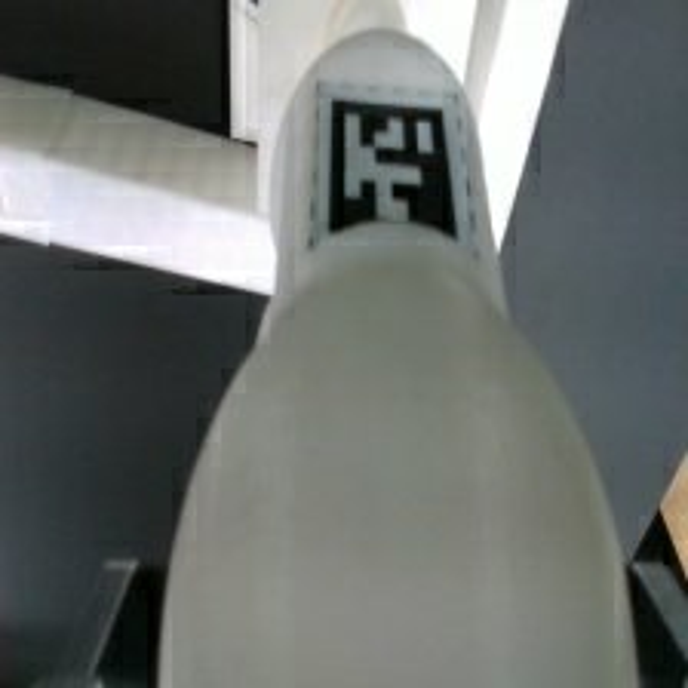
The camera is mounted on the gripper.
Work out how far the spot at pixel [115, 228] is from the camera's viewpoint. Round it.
That's 7 inches.
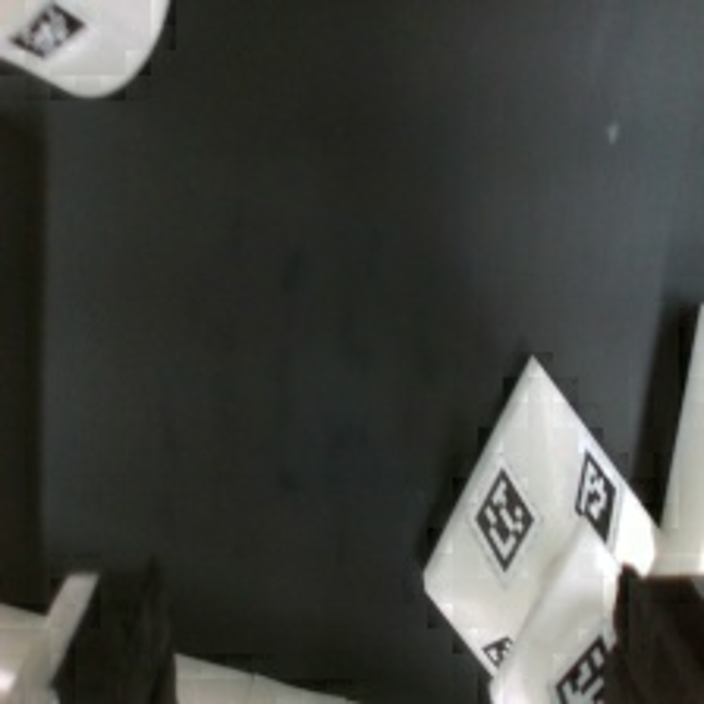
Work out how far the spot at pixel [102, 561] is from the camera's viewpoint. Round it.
That's 10 inches.
